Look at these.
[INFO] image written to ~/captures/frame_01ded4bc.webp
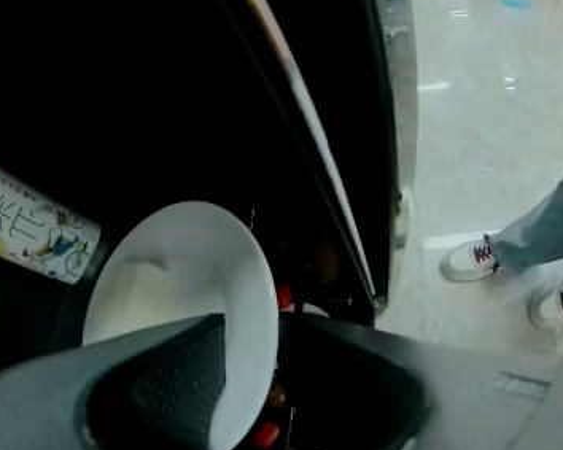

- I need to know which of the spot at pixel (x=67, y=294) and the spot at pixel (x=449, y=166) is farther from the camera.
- The spot at pixel (x=449, y=166)
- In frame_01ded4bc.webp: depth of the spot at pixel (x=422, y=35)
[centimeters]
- 100.1 centimeters
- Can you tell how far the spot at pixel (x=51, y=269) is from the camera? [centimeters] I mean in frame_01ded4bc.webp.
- 13.8 centimeters
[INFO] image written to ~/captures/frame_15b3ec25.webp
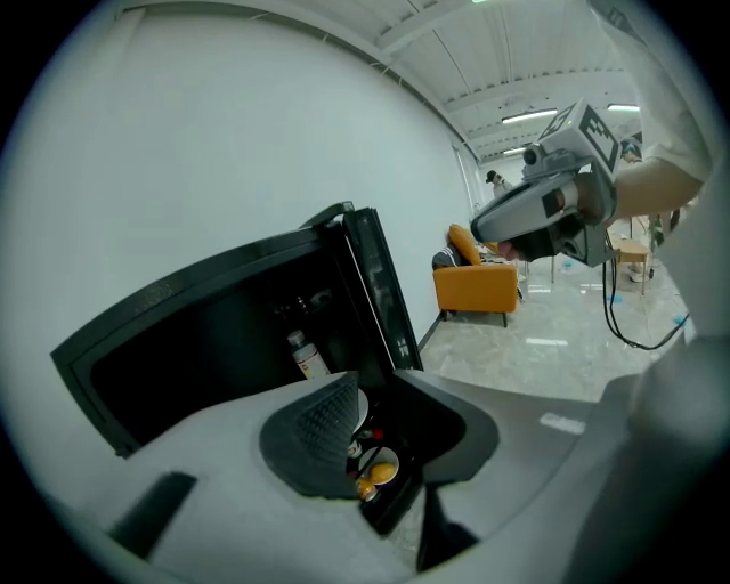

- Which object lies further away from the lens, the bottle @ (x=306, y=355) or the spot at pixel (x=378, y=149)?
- The spot at pixel (x=378, y=149)
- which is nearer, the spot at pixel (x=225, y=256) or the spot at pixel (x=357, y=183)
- The spot at pixel (x=225, y=256)
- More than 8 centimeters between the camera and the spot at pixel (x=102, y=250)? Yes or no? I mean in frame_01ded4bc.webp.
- Yes
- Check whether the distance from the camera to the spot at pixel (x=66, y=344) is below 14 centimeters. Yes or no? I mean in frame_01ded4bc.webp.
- No
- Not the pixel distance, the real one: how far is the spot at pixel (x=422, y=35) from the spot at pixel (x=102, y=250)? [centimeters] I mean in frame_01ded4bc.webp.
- 162.0 centimeters
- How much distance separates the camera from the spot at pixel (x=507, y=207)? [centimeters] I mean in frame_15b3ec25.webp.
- 11.0 centimeters
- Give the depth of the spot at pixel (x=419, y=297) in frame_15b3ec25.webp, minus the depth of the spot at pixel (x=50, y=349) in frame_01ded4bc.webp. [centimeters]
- 112.9 centimeters
